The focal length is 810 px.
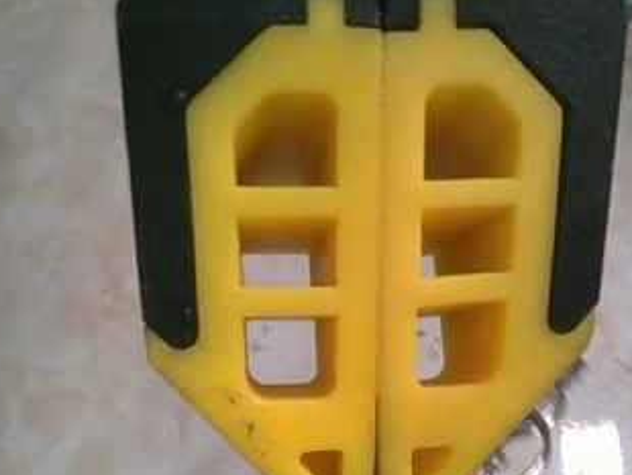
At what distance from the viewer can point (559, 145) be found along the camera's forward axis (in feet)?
0.279

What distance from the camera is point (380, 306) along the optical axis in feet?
0.287

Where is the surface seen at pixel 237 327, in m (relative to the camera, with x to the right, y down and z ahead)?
(-0.008, 0.010, 0.087)

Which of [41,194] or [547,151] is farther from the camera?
[41,194]

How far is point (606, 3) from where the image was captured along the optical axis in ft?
0.269

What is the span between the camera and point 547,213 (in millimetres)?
87

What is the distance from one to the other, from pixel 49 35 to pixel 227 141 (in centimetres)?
42.0

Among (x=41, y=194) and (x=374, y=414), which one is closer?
(x=374, y=414)

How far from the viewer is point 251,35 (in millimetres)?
81

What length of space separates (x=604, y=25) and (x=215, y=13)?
0.131 ft

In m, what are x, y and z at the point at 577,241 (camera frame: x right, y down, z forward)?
(0.029, 0.000, 0.088)

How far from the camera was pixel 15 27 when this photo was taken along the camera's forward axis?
467 mm

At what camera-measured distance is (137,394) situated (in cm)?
33.5

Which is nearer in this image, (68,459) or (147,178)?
(147,178)

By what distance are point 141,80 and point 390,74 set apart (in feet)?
0.081

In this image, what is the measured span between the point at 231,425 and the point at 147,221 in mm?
24

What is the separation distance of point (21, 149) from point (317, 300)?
0.360 meters

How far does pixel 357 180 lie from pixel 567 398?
0.955 ft

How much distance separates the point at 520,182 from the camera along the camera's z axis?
86mm

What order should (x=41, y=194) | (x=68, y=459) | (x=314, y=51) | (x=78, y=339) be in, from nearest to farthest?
(x=314, y=51), (x=68, y=459), (x=78, y=339), (x=41, y=194)

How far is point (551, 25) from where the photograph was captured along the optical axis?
8.2 cm

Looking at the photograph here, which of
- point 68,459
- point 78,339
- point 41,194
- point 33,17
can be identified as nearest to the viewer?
point 68,459

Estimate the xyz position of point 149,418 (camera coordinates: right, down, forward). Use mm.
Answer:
(-67, 74, 329)
